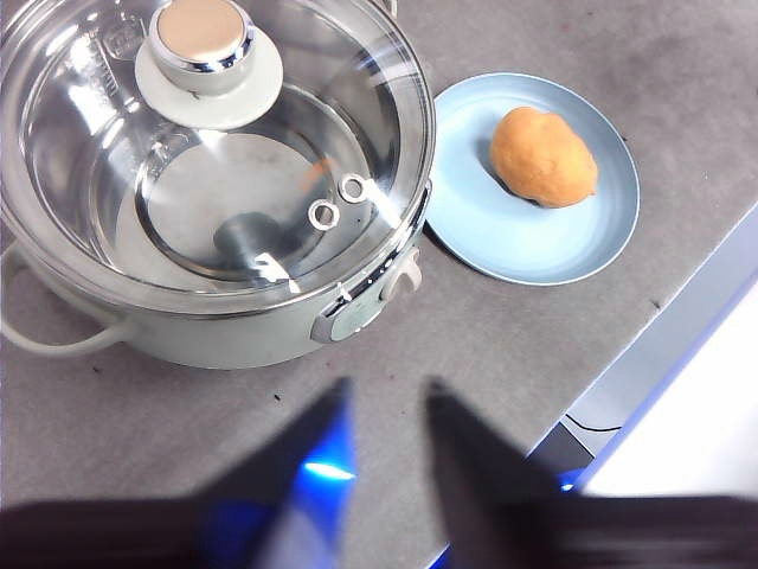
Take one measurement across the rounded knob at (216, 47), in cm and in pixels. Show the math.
Actual size ≈ 4.4 cm
Opposite edges: (151, 47), (252, 47)
Size in pixels = 252 − 151 = 101 px
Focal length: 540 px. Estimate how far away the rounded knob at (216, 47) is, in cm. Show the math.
Depth = focal length × actual size ÷ size in pixels = 540 × 4.4 ÷ 101 = 23.5 cm
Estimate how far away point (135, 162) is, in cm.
37.8
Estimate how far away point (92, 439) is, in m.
0.361
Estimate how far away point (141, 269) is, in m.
0.338
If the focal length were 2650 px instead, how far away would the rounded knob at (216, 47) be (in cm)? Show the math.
Depth = focal length × actual size ÷ size in pixels = 2650 × 4.4 ÷ 101 = 115.4 cm
